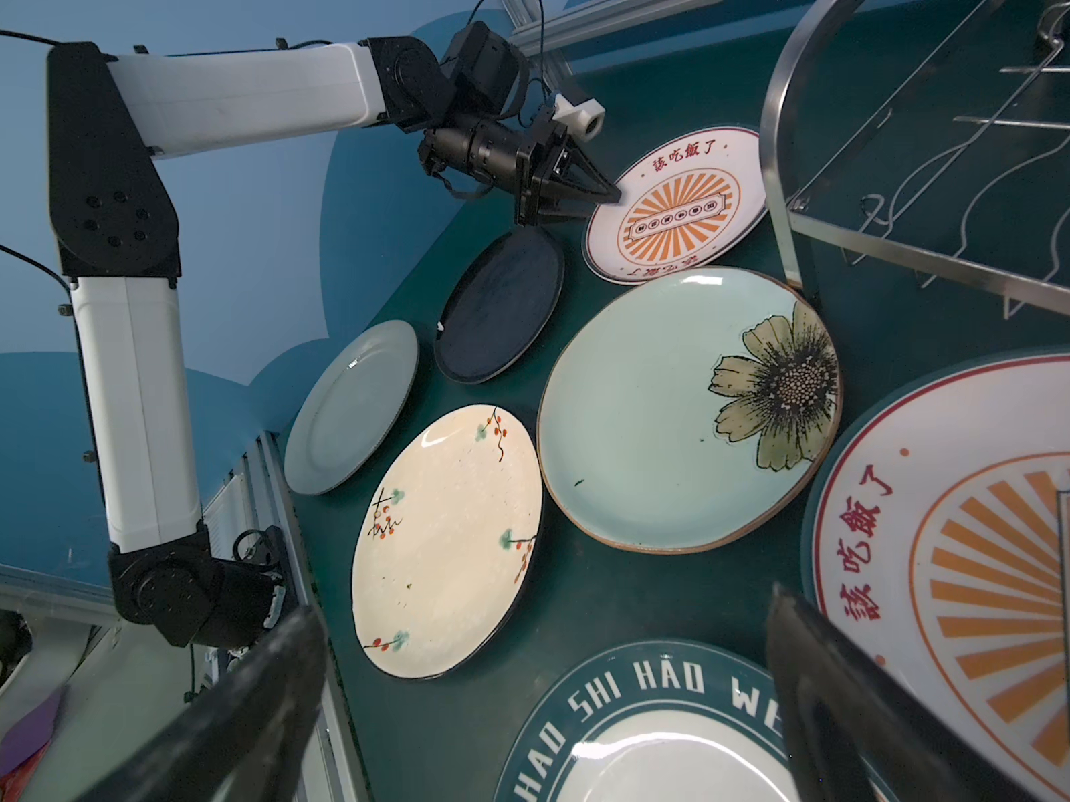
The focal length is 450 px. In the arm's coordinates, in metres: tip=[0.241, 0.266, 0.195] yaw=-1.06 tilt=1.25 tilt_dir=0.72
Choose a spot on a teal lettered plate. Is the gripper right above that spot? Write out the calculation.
Teal lettered plate: pixel (657, 722)
Going straight down, the gripper lands at: (729, 712)
Gap right in the picture ≈ -0.036 m
Gap up in the picture ≈ -0.001 m
Picture right, in the arm's axes = (cos(yaw), sin(yaw)) = (cos(-1.06), sin(-1.06)) = (0.489, -0.872)
Picture up, in the arm's axes = (-sin(yaw), cos(yaw)) = (0.872, 0.489)
Move = gap right · picture right + gap up · picture up = -0.036 · (0.489, -0.872) + (-0.001) · (0.872, 0.489) = (-0.018, 0.031) m
Goal = tip + move = (0.241, 0.266) + (-0.018, 0.031) = (0.223, 0.297) m
Distance to move = √((-0.018)² + 0.031²) = 0.036 m
Lined up (within 0.02 m)? 0.036 ≥ 0.02, so no
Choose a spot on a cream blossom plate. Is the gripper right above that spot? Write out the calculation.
Cream blossom plate: pixel (447, 536)
Going straight down, the gripper lands at: (729, 712)
Gap right in the picture ≈ -0.193 m
Gap up in the picture ≈ 0.123 m
Picture right, in the arm's axes = (cos(yaw), sin(yaw)) = (cos(-1.06), sin(-1.06)) = (0.489, -0.872)
Picture up, in the arm's axes = (-sin(yaw), cos(yaw)) = (0.872, 0.489)
Move = gap right · picture right + gap up · picture up = -0.193 · (0.489, -0.872) + 0.123 · (0.872, 0.489) = (0.013, 0.228) m
Goal = tip + move = (0.241, 0.266) + (0.013, 0.228) = (0.254, 0.494) m
Distance to move = √(0.013² + 0.228²) = 0.228 m
Lined up (within 0.02 m)? 0.228 ≥ 0.02, so no
